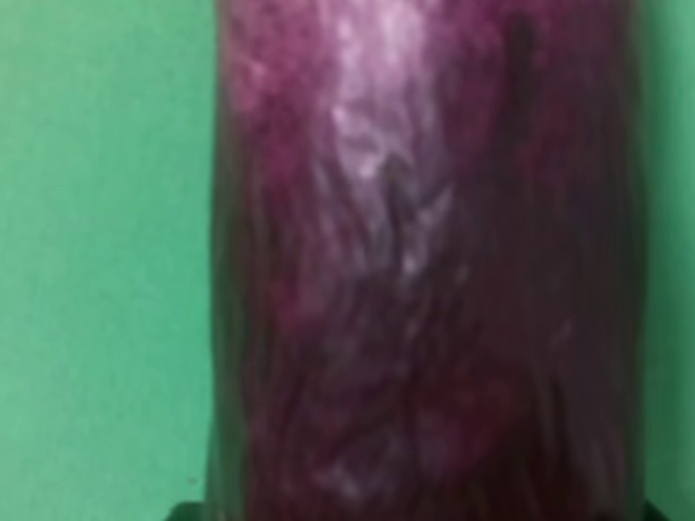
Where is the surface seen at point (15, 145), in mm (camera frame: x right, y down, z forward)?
(-41, -14, 124)

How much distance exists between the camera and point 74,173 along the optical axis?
0.125m

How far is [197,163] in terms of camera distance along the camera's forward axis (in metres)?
0.125

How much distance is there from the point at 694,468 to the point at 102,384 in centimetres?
8.3

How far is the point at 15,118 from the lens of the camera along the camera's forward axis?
12.3 centimetres

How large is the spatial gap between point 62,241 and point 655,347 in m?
0.080

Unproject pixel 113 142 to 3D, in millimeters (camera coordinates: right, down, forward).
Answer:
(-29, -15, 124)

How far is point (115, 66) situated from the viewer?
4.79 inches

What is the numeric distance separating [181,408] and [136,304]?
0.052 feet

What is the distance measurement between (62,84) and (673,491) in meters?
0.099

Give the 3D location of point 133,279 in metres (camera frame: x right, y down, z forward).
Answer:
(-0.028, 0.003, 0.129)

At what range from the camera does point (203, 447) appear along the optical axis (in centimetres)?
13.5

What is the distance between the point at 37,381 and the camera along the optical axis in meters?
0.132

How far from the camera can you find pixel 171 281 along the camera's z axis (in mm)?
129

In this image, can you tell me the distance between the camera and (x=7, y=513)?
137 millimetres

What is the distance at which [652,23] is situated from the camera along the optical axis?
0.122 meters
